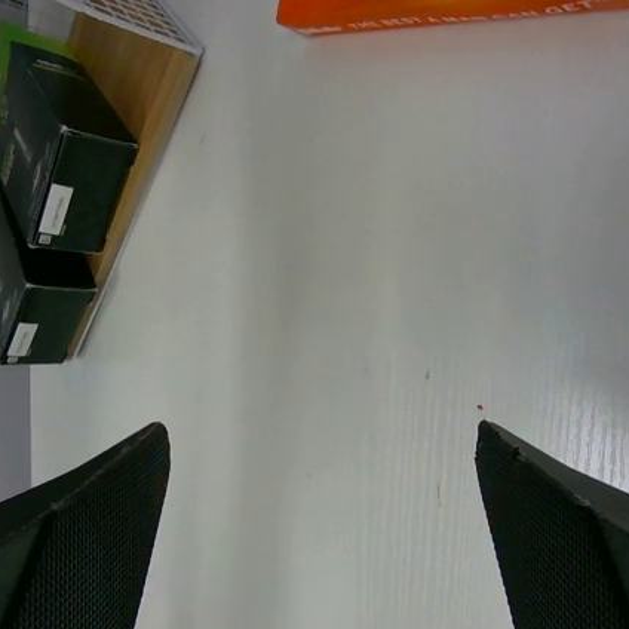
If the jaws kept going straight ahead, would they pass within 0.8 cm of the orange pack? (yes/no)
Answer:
No
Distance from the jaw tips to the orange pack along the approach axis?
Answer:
22.7 cm
